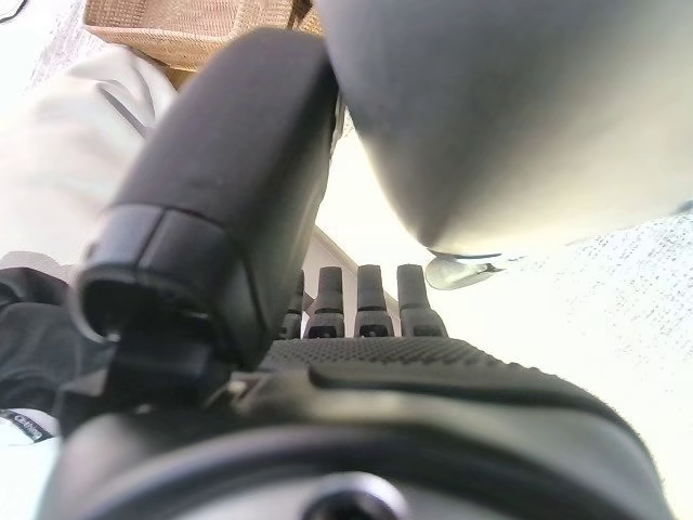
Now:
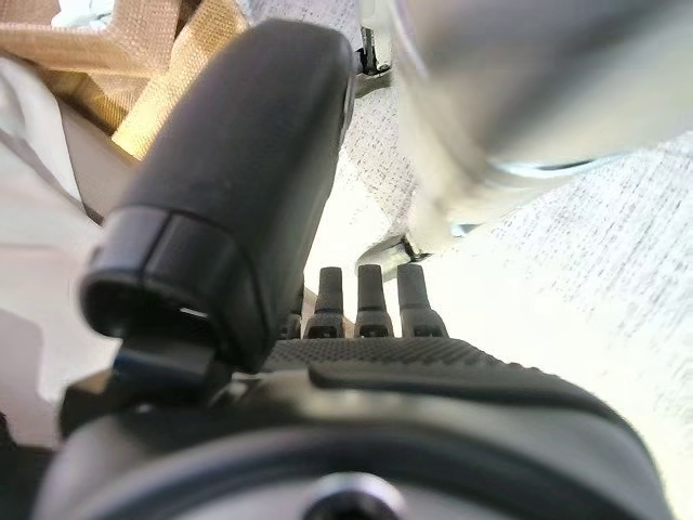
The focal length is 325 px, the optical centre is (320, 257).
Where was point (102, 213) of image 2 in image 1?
hidden
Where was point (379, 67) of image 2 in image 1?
hidden
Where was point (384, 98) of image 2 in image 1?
hidden
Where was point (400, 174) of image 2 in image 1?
hidden
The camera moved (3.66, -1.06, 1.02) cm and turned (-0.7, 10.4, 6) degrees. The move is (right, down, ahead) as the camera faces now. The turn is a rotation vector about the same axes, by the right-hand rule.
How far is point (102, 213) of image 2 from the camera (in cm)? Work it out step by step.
In image 1: hidden, so can't triangulate
Estimated depth ≈ 48.7 cm
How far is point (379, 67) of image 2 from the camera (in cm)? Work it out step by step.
In image 1: hidden, so can't triangulate
Estimated depth ≈ 66.9 cm
